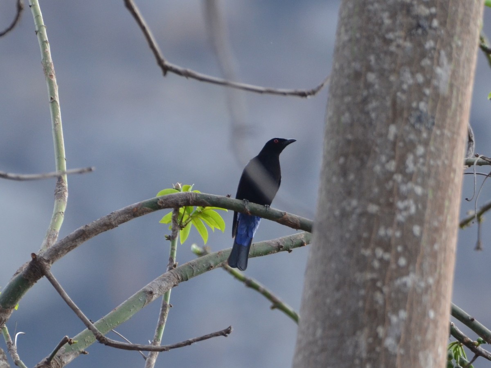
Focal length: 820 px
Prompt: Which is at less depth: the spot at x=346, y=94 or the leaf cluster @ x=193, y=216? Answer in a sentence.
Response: Of the spot at x=346, y=94 and the leaf cluster @ x=193, y=216, nearest the camera position is the spot at x=346, y=94.

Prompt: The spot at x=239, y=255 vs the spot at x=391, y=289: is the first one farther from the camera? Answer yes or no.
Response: yes

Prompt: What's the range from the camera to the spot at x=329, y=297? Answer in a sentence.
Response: The scene depth at the spot at x=329, y=297 is 77.9 cm.

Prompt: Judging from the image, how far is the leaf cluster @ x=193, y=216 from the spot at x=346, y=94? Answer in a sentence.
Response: A string stretched from the leaf cluster @ x=193, y=216 to the spot at x=346, y=94 would measure 42.9 cm.

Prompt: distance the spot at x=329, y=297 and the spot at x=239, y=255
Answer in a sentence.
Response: In the real scene, the spot at x=329, y=297 and the spot at x=239, y=255 are separated by 72.9 cm, point to point.

